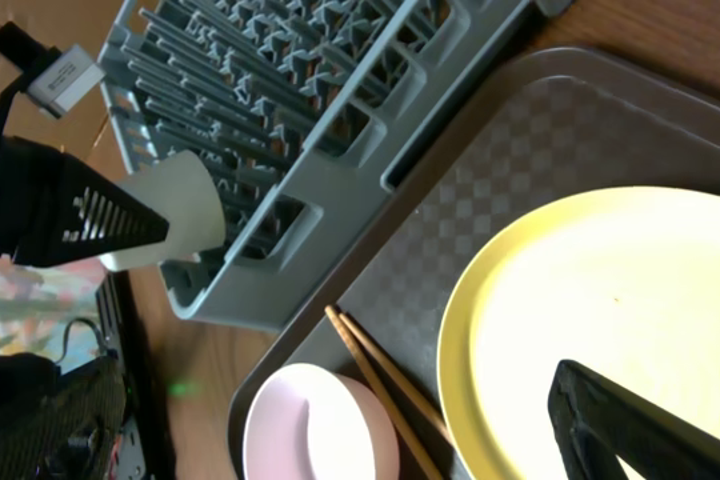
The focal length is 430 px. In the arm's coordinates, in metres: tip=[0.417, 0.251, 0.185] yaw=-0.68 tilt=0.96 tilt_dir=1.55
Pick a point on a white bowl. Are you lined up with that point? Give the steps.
White bowl: at (322, 435)
Spot straight below the gripper: (562, 376)
Gap right in the image ≈ -0.176 m
Gap up in the image ≈ -0.047 m
Image right, in the arm's axes = (cos(yaw), sin(yaw)) = (cos(-0.68), sin(-0.68)) = (0.778, -0.629)
Image up, in the arm's axes = (-sin(yaw), cos(yaw)) = (0.629, 0.778)
Move = gap right × image right + gap up × image up = -0.176 × (0.778, -0.629) + (-0.047) × (0.629, 0.778) = (-0.166, 0.074) m
Goal = tip + move = (0.417, 0.251) + (-0.166, 0.074) = (0.251, 0.325) m
Distance to move = √((-0.166)² + 0.074²) = 0.182 m
Lined up (within 0.02 m)? 0.182 ≥ 0.02, so no
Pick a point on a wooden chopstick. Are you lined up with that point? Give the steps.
Wooden chopstick: at (368, 372)
Spot straight below the gripper: (562, 376)
Gap right in the image ≈ -0.127 m
Gap up in the image ≈ 0.000 m
Image right, in the arm's axes = (cos(yaw), sin(yaw)) = (cos(-0.68), sin(-0.68)) = (0.778, -0.629)
Image up, in the arm's axes = (-sin(yaw), cos(yaw)) = (0.629, 0.778)
Move = gap right × image right + gap up × image up = -0.127 × (0.778, -0.629) + 0.000 × (0.629, 0.778) = (-0.099, 0.080) m
Goal = tip + move = (0.417, 0.251) + (-0.099, 0.080) = (0.318, 0.331) m
Distance to move = √((-0.099)² + 0.080²) = 0.127 m
Lined up (within 0.02 m)? 0.127 ≥ 0.02, so no
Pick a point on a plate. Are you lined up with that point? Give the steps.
Plate: at (611, 286)
Spot straight below the gripper: (562, 376)
Gap right in the image ≈ 0.030 m
Gap up in the image ≈ 0.046 m
Image right, in the arm's axes = (cos(yaw), sin(yaw)) = (cos(-0.68), sin(-0.68)) = (0.778, -0.629)
Image up, in the arm's axes = (-sin(yaw), cos(yaw)) = (0.629, 0.778)
Move = gap right × image right + gap up × image up = 0.030 × (0.778, -0.629) + 0.046 × (0.629, 0.778) = (0.052, 0.017) m
Goal = tip + move = (0.417, 0.251) + (0.052, 0.017) = (0.469, 0.268) m
Distance to move = √(0.052² + 0.017²) = 0.055 m
Lined up (within 0.02 m)? 0.055 ≥ 0.02, so no
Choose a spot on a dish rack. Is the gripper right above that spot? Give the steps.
Dish rack: at (300, 88)
Spot straight below the gripper: (562, 376)
Gap right in the image ≈ -0.191 m
Gap up in the image ≈ 0.257 m
Image right, in the arm's axes = (cos(yaw), sin(yaw)) = (cos(-0.68), sin(-0.68)) = (0.778, -0.629)
Image up, in the arm's axes = (-sin(yaw), cos(yaw)) = (0.629, 0.778)
Move = gap right × image right + gap up × image up = -0.191 × (0.778, -0.629) + 0.257 × (0.629, 0.778) = (0.013, 0.320) m
Goal = tip + move = (0.417, 0.251) + (0.013, 0.320) = (0.430, 0.571) m
Distance to move = √(0.013² + 0.320²) = 0.320 m
Lined up (within 0.02 m)? 0.320 ≥ 0.02, so no
